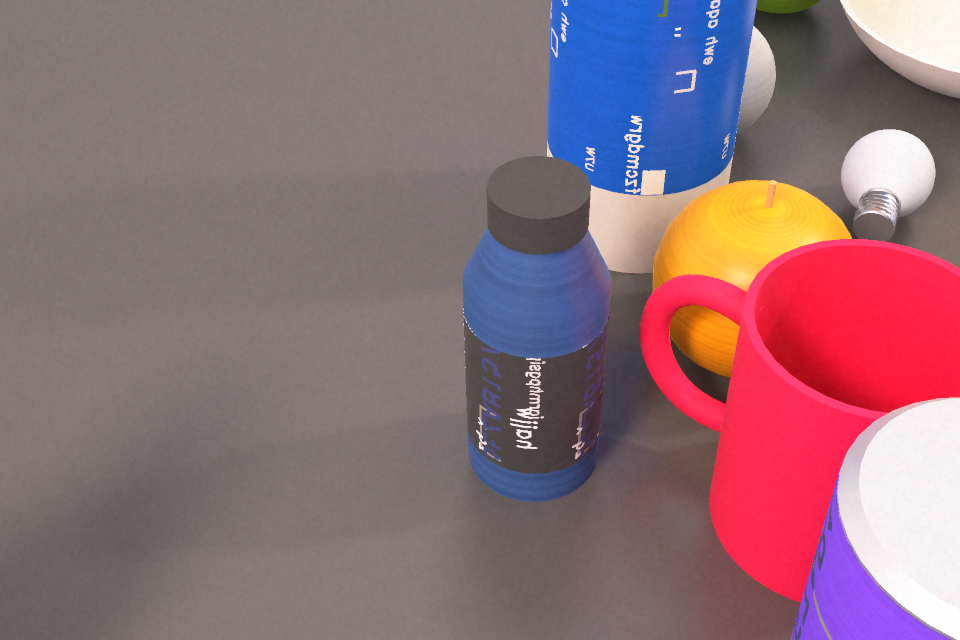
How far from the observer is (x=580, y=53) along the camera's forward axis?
439 millimetres

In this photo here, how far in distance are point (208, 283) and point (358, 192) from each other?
0.083 m

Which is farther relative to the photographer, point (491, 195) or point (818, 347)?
point (818, 347)

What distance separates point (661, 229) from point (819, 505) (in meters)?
0.162

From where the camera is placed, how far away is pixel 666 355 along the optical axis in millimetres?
405

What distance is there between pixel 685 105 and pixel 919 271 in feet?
0.371

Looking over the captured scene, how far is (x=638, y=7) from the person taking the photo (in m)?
0.414

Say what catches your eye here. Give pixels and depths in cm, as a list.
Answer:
- mug (832, 342): 39.9 cm

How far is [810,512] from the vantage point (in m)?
0.351

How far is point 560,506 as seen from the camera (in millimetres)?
408

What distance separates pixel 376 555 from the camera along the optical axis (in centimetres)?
39.5

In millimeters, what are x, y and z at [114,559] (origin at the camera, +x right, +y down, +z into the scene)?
(-120, 79, 396)

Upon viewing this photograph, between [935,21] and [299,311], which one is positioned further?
[935,21]

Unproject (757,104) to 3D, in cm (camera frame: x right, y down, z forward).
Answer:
(12.3, -9.5, 53.4)

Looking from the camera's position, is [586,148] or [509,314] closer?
[509,314]

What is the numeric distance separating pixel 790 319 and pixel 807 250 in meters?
0.028

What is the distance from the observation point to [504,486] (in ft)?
1.340

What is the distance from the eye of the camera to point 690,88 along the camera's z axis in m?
0.437
